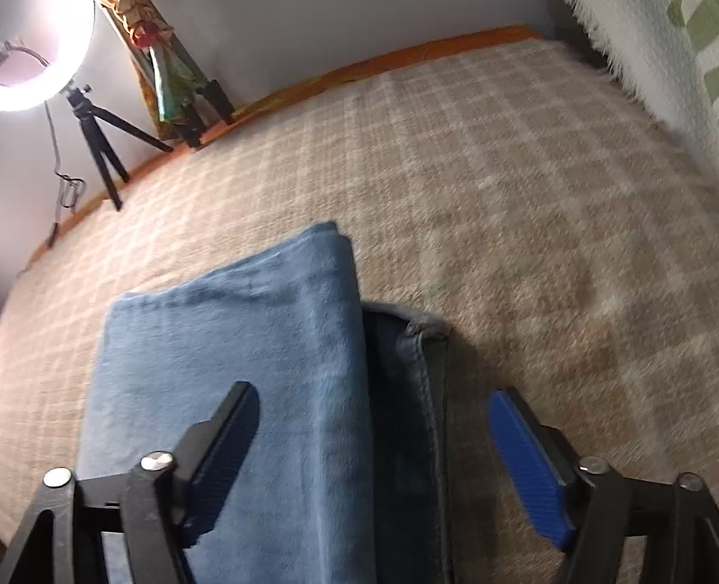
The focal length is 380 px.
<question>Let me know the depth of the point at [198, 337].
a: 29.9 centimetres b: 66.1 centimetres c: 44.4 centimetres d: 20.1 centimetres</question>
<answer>d: 20.1 centimetres</answer>
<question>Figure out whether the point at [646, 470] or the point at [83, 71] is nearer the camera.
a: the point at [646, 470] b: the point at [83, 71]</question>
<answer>a: the point at [646, 470]</answer>
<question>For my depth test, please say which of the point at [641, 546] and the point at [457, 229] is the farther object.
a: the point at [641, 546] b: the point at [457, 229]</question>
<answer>b: the point at [457, 229]</answer>
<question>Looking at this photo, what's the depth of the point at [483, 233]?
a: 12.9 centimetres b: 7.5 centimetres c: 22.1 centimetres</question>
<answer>c: 22.1 centimetres</answer>
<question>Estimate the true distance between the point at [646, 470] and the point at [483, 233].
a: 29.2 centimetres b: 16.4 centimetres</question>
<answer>b: 16.4 centimetres</answer>
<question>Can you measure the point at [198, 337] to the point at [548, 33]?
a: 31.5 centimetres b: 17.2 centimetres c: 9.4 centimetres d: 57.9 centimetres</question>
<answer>d: 57.9 centimetres</answer>
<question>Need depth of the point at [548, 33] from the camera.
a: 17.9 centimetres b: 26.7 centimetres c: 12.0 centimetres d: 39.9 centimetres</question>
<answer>d: 39.9 centimetres</answer>
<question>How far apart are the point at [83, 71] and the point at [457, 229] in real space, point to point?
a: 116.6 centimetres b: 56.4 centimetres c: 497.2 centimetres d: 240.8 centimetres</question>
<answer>b: 56.4 centimetres</answer>
